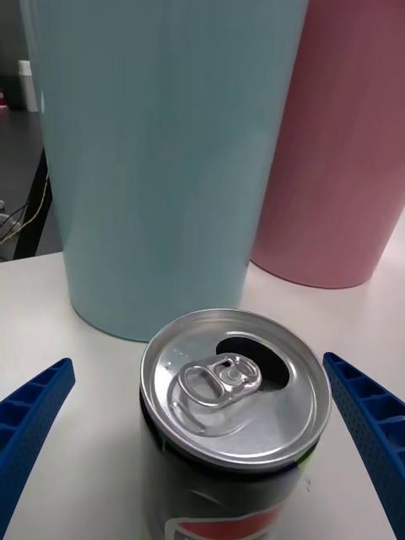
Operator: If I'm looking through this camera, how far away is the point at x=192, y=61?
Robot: 14.2 cm, roughly.
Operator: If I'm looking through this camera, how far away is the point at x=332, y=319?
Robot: 28.2 cm, roughly.
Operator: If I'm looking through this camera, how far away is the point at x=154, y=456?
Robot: 8.5 cm, roughly.
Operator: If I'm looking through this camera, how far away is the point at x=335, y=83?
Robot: 22.7 cm, roughly.
